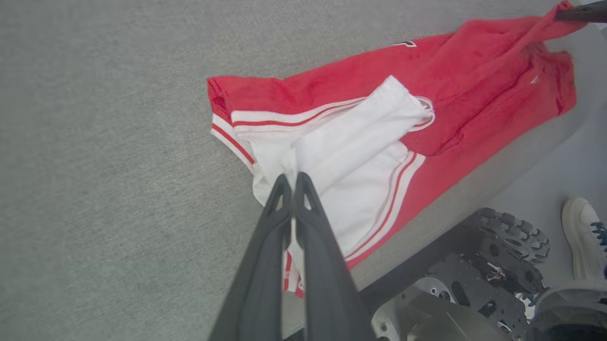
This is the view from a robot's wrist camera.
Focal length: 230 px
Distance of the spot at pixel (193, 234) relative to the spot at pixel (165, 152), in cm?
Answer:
roughly 7.0 cm
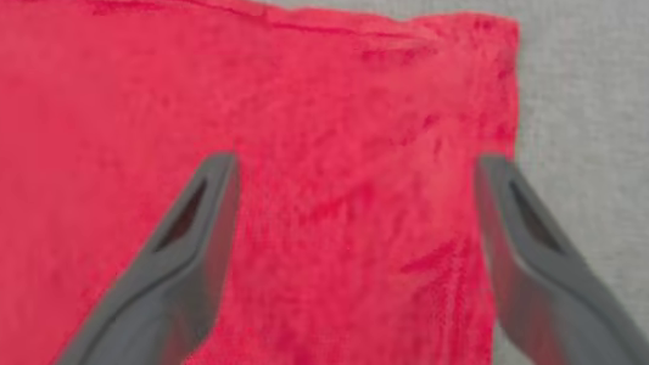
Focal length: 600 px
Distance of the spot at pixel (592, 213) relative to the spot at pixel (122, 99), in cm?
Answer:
roughly 19.0 cm
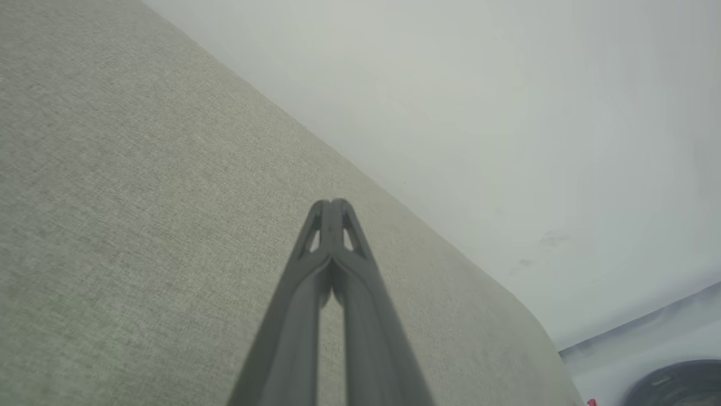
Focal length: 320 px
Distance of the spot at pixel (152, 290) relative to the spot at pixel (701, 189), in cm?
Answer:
roughly 109.0 cm
